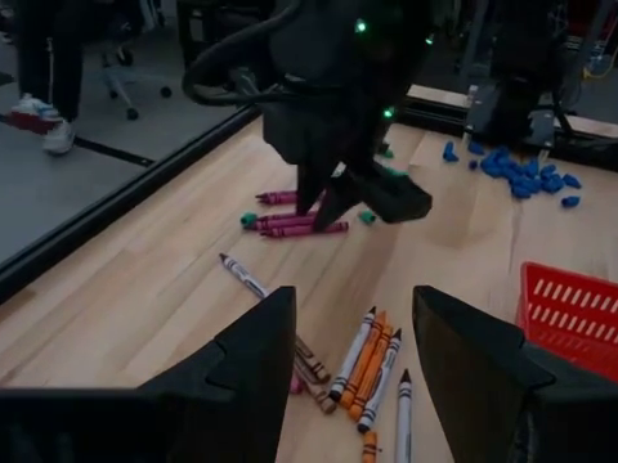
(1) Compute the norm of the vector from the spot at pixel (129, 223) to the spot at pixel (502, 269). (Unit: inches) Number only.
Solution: 15.1
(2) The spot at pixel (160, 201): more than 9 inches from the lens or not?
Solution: yes
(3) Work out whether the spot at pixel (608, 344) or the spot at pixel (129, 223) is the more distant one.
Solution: spot at pixel (129, 223)
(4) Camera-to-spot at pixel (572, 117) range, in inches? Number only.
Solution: 27.5
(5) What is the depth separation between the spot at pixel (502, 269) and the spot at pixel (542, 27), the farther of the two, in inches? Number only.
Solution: 3.1
